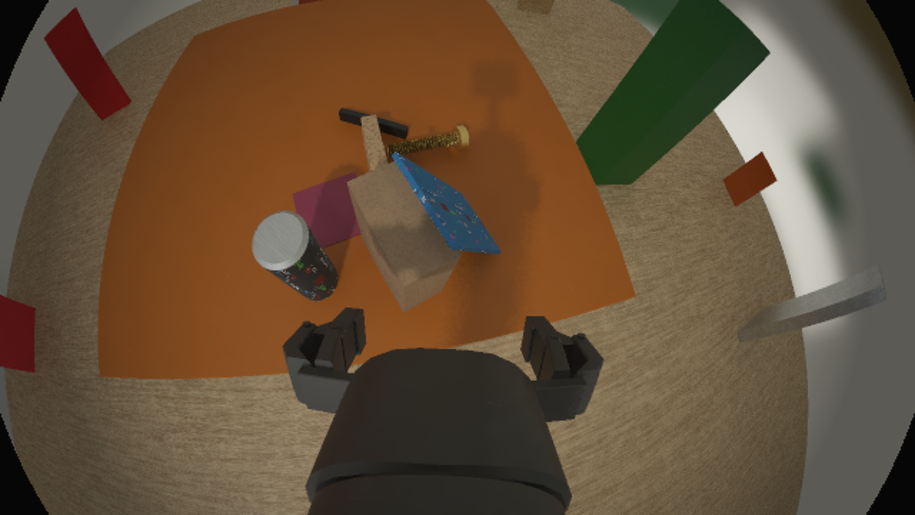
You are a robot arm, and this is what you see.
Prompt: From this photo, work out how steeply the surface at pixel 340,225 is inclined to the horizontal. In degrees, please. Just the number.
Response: 0

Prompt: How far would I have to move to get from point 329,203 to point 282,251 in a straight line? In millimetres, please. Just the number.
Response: 175

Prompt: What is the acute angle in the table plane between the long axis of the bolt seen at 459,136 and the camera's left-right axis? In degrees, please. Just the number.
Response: 21

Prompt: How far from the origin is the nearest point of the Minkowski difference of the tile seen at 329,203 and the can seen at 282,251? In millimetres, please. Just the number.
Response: 11

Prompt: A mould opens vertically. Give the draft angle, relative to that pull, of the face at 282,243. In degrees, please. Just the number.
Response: 90

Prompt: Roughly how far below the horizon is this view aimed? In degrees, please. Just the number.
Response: 68

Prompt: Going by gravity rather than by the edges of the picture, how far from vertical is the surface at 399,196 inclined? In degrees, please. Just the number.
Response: 90

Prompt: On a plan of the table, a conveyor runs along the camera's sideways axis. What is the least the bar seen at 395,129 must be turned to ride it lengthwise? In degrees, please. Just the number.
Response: 18

